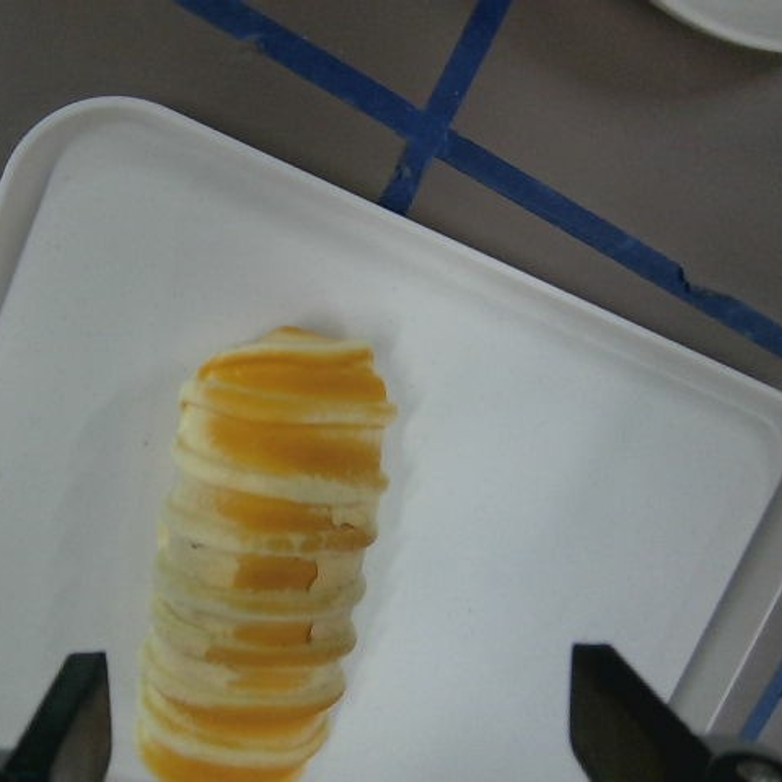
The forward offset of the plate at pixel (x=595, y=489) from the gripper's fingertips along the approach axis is one hundred fifteen millimetres.
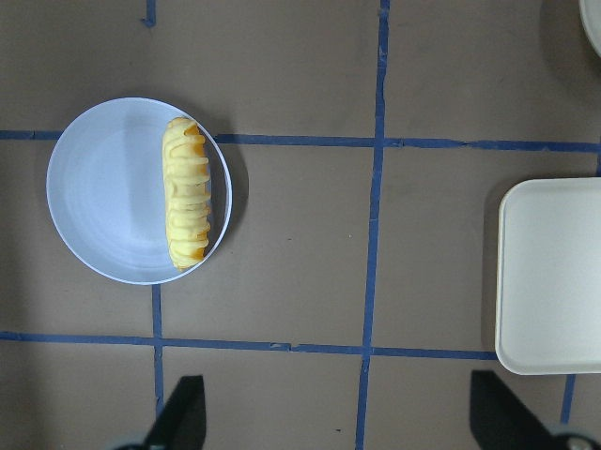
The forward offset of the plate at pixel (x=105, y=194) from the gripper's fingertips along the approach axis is three hundred thirty-six millimetres.
